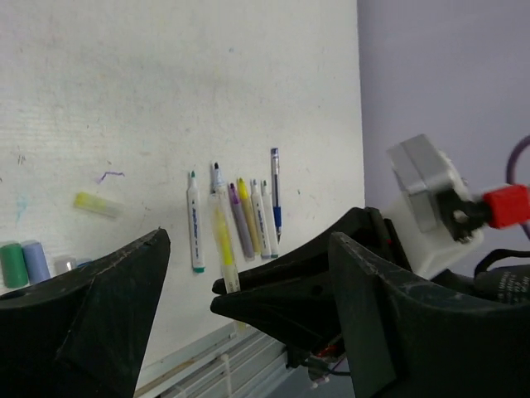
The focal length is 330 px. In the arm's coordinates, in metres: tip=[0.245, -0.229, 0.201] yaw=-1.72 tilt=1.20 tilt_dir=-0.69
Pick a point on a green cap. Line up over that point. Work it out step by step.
Green cap: pixel (15, 264)
Going straight down, the gripper lands at: (70, 228)
Error right in the image ~ -0.039 m
Error up in the image ~ -0.025 m
Image right, in the arm's axes = (cos(yaw), sin(yaw)) = (cos(-1.72), sin(-1.72)) = (-0.149, -0.989)
Image up, in the arm's axes = (-sin(yaw), cos(yaw)) = (0.989, -0.149)
Move = error right * image right + error up * image up = -0.039 * (-0.149, -0.989) + (-0.025) * (0.989, -0.149) = (-0.019, 0.042) m
Goal = tip + move = (0.245, -0.229) + (-0.019, 0.042) = (0.226, -0.187) m
Length of the move = sqrt((-0.019)**2 + 0.042**2) = 0.046 m
Already lined up (within 0.02 m)? 0.046 >= 0.02, so no
